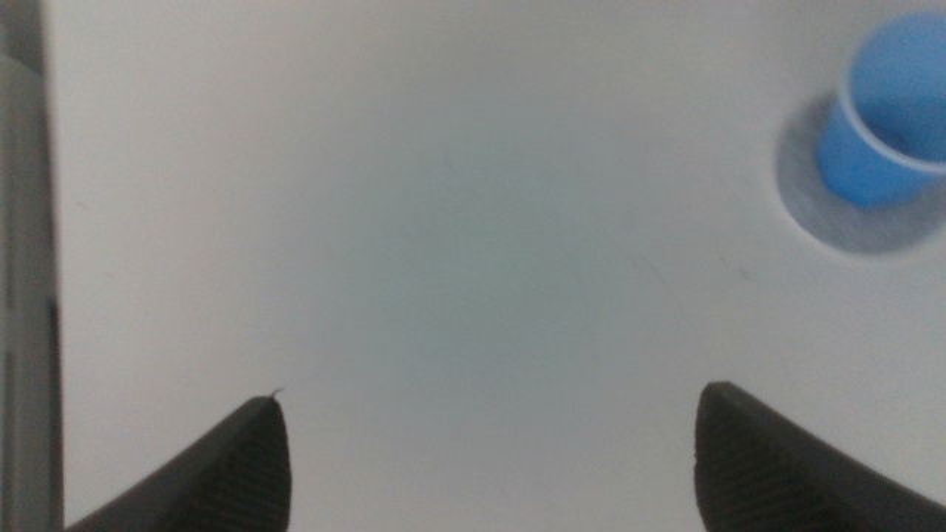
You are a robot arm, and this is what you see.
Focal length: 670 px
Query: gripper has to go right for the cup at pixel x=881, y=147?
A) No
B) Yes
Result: B)
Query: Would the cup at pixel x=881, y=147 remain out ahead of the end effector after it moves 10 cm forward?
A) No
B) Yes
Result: B)
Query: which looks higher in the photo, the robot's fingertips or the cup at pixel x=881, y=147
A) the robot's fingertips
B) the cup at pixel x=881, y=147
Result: B)
